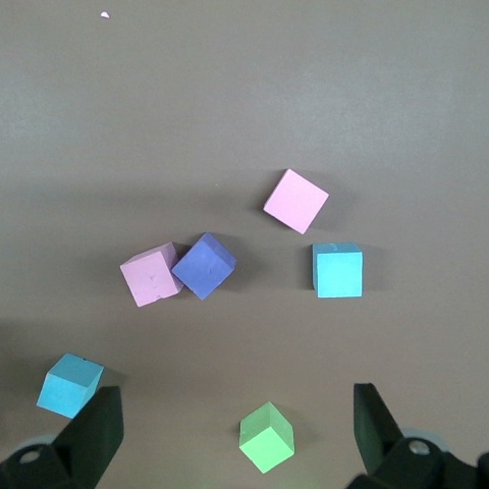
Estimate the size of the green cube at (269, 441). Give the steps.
Actual size ≈ 8.1 cm
Endpoints: (251, 415), (282, 461)
Size in pixels = √((282 − 251)² + (461 − 415)²) = 55 px
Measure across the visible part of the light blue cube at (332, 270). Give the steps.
Actual size ≈ 6.3 cm
Endpoints: (313, 270), (362, 270)
Size in pixels = 362 − 313 = 49 px
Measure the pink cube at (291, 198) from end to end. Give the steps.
Actual size ≈ 6.1 cm
Endpoints: (275, 188), (316, 214)
Size in pixels = √((316 − 275)² + (214 − 188)²) = 49 px
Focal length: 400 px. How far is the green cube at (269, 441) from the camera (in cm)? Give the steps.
Depth = focal length × actual size / size in pixels = 400 × 8.1 / 55 = 58.9 cm
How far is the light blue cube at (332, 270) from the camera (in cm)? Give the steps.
Depth = focal length × actual size / size in pixels = 400 × 6.3 / 49 = 51.4 cm
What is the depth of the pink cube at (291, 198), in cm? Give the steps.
Depth = focal length × actual size / size in pixels = 400 × 6.1 / 49 = 49.8 cm
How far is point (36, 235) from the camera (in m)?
0.570
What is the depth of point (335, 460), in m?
0.647
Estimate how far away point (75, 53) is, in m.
0.512
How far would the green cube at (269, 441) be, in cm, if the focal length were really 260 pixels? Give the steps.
Depth = focal length × actual size / size in pixels = 260 × 8.1 / 55 = 38.3 cm
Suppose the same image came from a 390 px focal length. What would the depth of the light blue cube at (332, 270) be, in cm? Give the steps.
Depth = focal length × actual size / size in pixels = 390 × 6.3 / 49 = 50.1 cm
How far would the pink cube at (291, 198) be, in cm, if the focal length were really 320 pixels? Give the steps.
Depth = focal length × actual size / size in pixels = 320 × 6.1 / 49 = 39.8 cm
